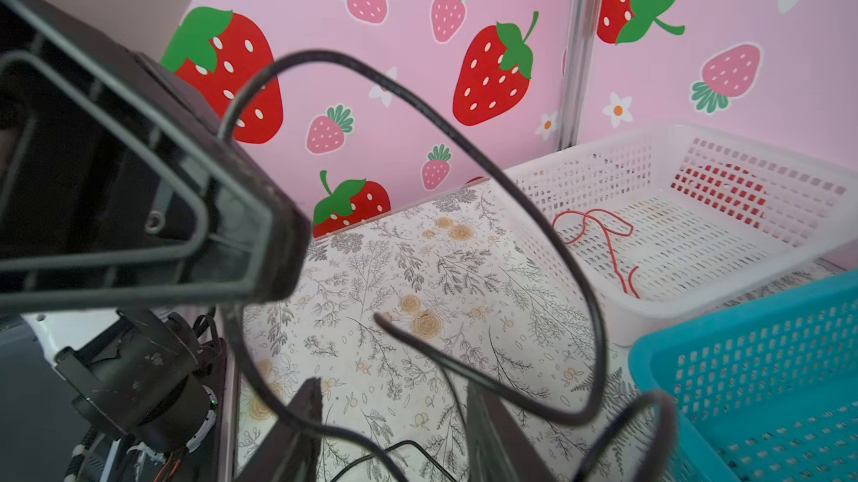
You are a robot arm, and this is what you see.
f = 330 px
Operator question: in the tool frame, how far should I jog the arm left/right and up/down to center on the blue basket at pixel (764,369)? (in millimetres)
right by 315 millimeters / down by 151 millimeters
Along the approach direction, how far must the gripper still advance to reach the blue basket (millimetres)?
127 millimeters
